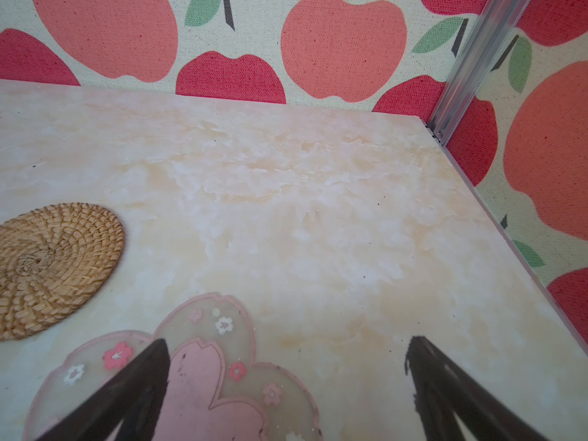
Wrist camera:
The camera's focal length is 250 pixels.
What's the additional depth of point (544, 354) compared with point (292, 377)? Give it in millimeters. A rough figure will do.
roughly 27 mm
Find the depth of point (168, 60). Give it in millimeters. A rough figure will do.
roughly 370 mm
Estimate depth: point (451, 187). Give it in millimeters. A rough figure will do.
roughly 293 mm
how about point (327, 25), is it farther than 700 mm from the camera
Write 1 for yes and 0 for no.
0
